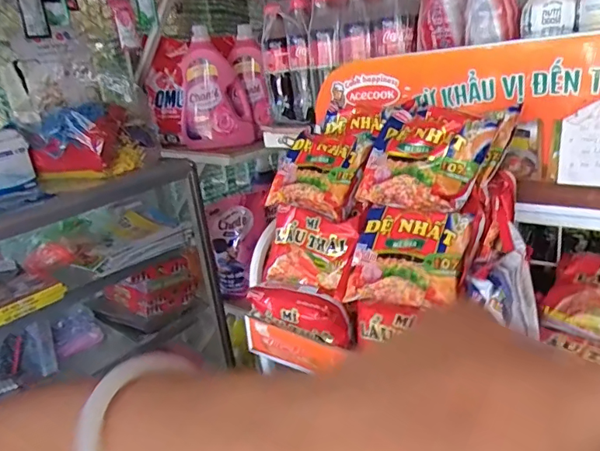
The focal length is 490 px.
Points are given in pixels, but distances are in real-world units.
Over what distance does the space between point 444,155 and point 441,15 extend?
227 mm

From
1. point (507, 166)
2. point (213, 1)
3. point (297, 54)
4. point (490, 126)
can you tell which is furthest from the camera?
point (213, 1)

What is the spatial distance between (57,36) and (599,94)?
1.17m

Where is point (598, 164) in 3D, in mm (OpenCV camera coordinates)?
(311, -63, 506)

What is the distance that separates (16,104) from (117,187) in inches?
13.00

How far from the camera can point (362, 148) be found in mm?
583

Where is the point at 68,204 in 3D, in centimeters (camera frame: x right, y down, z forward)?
(-54.6, -5.0, 114.7)

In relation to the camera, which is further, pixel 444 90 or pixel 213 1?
pixel 213 1

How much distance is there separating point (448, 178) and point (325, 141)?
7.17 inches

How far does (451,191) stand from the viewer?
0.49 meters

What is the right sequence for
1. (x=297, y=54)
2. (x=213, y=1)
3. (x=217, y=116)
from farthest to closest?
(x=213, y=1), (x=217, y=116), (x=297, y=54)

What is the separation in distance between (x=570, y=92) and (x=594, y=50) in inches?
1.69

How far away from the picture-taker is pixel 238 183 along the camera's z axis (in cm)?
262.5

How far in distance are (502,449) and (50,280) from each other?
1.17 metres

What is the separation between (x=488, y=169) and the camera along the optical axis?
1.698ft

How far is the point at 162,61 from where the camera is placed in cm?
166.1

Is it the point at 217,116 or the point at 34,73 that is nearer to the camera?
the point at 34,73

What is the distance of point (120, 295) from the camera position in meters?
1.44

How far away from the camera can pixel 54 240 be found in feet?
3.91

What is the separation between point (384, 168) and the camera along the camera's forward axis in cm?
54.6

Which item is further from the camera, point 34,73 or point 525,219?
point 34,73

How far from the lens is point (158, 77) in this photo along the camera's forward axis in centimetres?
167.8

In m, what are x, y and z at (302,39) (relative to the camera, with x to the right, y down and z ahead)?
(0.004, -0.301, 0.785)
